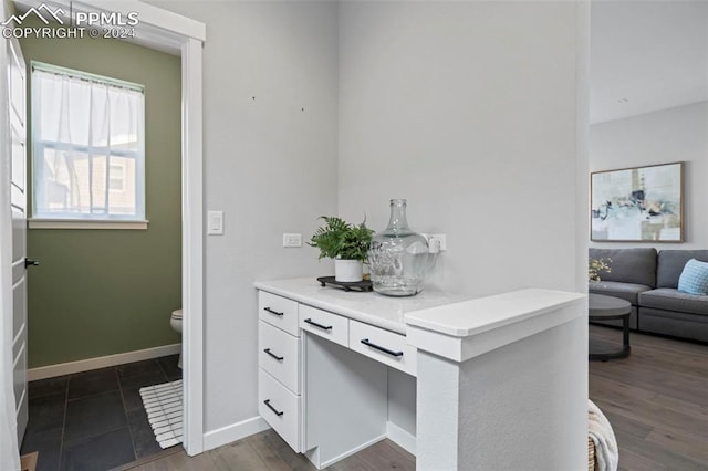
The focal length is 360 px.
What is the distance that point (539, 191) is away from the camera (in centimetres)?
139

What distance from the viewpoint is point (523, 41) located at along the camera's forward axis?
1.44m

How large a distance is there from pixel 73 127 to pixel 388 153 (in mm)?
2573

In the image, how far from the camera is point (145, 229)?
124 inches

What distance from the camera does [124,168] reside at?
307 centimetres

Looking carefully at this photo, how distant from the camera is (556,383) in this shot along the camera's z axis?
1166 mm

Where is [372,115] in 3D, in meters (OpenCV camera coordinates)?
(0.11, -0.73, 2.19)

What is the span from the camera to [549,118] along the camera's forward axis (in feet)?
4.45

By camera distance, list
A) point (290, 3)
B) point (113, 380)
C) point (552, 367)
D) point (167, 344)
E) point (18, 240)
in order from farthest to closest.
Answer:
1. point (167, 344)
2. point (113, 380)
3. point (290, 3)
4. point (18, 240)
5. point (552, 367)

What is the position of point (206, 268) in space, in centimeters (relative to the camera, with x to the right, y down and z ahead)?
(-78, 17, 190)

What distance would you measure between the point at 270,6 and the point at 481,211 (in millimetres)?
1717

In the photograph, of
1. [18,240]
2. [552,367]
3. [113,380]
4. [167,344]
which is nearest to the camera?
[552,367]

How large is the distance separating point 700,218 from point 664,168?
0.74 meters

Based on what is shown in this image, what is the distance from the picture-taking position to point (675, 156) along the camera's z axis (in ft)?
15.1

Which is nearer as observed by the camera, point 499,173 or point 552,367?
point 552,367

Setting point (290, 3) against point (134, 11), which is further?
point (290, 3)

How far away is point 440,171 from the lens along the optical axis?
179 centimetres

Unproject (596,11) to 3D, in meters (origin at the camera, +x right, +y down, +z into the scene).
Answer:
(1.86, -1.71, 2.75)

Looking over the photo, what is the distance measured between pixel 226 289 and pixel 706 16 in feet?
13.3

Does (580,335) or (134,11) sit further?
(134,11)

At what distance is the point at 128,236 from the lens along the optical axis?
3.07 metres

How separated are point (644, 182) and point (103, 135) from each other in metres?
6.28

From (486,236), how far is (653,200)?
4658 millimetres
